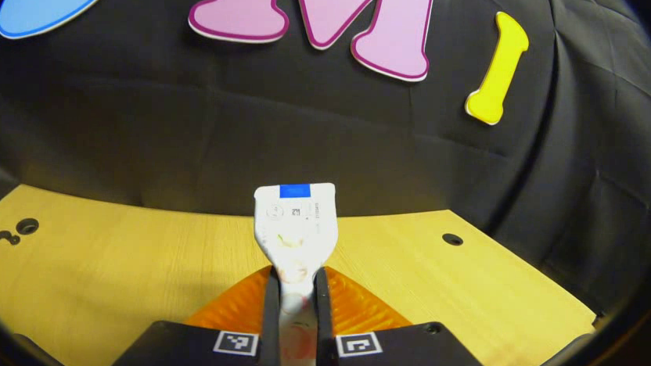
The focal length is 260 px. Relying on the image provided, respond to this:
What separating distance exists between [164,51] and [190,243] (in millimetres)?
311

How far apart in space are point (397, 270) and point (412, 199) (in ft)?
0.735

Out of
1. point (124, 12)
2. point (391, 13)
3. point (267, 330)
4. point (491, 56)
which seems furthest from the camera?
point (491, 56)

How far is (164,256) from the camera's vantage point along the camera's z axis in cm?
28.9

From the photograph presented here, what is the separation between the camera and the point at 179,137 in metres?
0.299

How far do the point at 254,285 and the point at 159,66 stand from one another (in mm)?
297

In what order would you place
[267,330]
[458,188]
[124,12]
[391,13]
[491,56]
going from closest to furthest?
[267,330] < [124,12] < [391,13] < [491,56] < [458,188]

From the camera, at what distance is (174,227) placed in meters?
0.354

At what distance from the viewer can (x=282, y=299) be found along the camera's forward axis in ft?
0.377

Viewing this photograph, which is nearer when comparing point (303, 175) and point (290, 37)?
point (290, 37)

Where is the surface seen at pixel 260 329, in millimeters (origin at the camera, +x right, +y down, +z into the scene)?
(-23, 65, 79)

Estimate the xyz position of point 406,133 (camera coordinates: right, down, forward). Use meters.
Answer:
(0.145, -0.097, 0.420)

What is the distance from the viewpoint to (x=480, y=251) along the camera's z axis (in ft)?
1.576

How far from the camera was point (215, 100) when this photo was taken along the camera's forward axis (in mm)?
283

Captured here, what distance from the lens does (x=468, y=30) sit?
326mm

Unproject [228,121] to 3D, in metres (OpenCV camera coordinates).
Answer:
(-0.130, -0.093, 0.309)

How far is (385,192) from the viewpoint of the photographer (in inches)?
20.00

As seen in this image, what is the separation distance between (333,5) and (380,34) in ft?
0.272

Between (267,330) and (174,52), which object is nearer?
(267,330)

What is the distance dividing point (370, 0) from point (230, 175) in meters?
0.364

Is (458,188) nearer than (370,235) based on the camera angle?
No

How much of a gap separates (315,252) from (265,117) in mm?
253

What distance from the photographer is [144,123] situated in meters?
0.265
